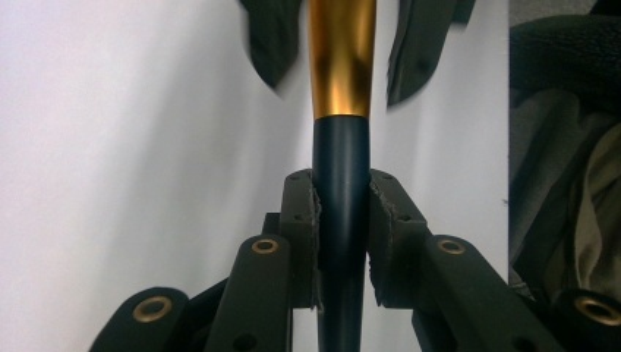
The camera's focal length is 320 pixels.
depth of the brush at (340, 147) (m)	0.085
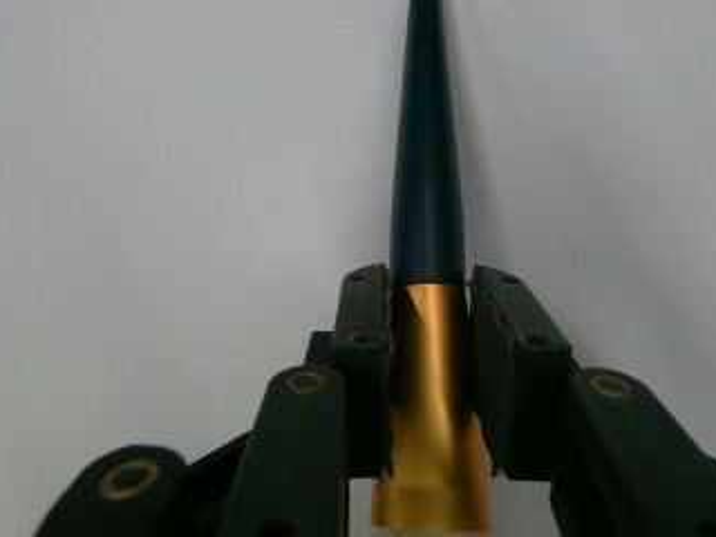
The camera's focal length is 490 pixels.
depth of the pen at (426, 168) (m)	0.092
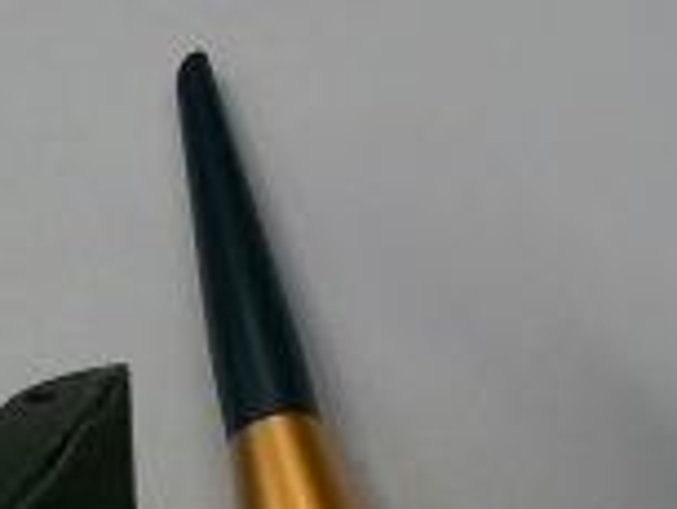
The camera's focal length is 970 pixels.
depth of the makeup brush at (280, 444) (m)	0.155
